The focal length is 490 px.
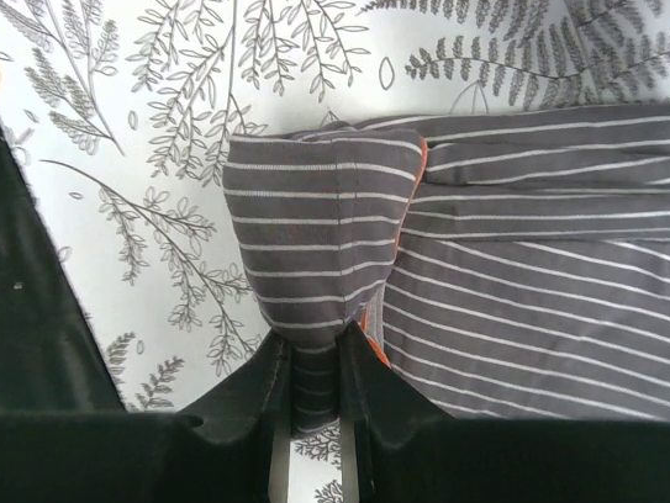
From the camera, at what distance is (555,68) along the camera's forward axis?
5.83 inches

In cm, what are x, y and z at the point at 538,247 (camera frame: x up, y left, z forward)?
(0.1, -6.2, 14.9)

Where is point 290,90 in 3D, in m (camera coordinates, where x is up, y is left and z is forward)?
(0.051, 0.014, 0.156)

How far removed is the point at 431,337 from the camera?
0.155 metres

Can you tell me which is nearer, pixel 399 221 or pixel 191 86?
pixel 399 221

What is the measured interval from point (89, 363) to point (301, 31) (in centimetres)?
13.9

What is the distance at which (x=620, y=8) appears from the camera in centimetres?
14.4

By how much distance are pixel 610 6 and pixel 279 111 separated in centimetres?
10.2

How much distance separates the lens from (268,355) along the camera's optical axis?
109mm

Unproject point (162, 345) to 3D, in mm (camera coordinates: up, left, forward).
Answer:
(-34, 63, 172)

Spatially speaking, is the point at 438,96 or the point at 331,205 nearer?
the point at 331,205

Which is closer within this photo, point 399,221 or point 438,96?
point 399,221

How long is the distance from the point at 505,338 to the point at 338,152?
0.083 meters

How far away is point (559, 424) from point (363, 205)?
89 millimetres

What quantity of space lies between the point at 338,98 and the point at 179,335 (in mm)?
99

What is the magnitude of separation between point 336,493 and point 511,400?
0.240 ft

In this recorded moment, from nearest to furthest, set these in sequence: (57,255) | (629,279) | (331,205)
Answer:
1. (331,205)
2. (629,279)
3. (57,255)

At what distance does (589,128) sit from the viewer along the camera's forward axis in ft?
0.470

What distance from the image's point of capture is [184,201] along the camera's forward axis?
16.4 cm

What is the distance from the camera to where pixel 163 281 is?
6.64 inches

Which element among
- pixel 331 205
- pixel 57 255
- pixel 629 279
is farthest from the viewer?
pixel 57 255

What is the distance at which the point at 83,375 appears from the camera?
0.177 m

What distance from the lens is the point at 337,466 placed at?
0.174m
